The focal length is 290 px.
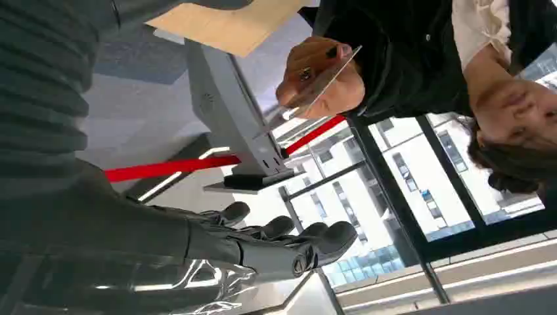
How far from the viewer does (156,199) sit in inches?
154.02
